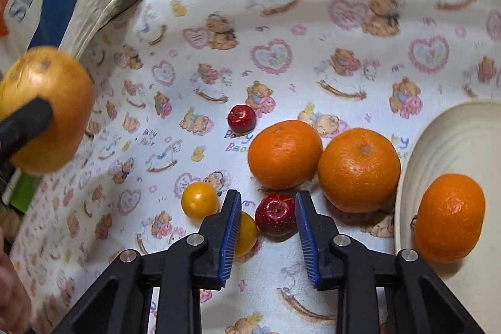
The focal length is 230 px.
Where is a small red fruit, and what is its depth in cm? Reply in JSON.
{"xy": [276, 215], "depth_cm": 13.0}
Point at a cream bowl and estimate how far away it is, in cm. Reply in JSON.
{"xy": [453, 125], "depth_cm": 12.7}
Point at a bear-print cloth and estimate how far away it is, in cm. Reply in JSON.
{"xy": [342, 36], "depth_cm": 15.3}
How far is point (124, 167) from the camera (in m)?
0.23
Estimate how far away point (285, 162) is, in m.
0.13
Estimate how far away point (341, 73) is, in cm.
17.6
